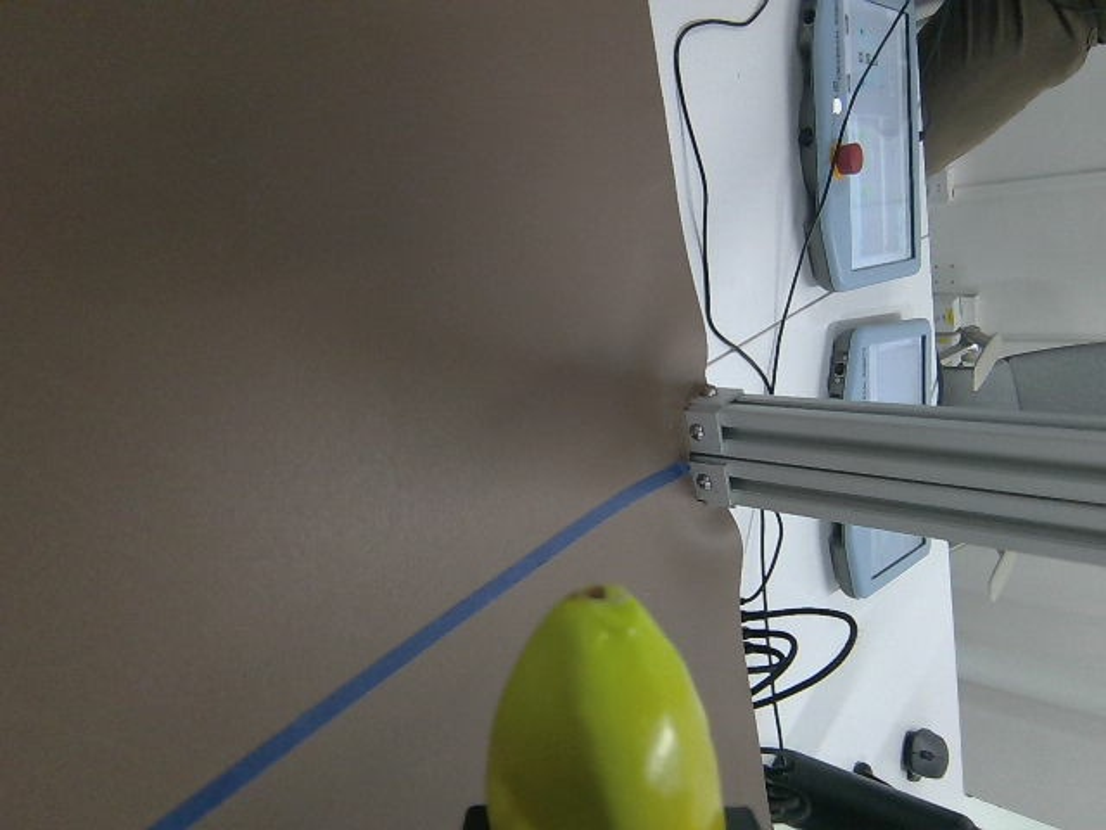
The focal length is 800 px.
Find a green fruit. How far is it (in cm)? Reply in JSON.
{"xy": [600, 734], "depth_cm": 13.8}
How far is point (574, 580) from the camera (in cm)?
42.5
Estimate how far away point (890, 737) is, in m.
1.053
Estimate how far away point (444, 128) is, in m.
0.343
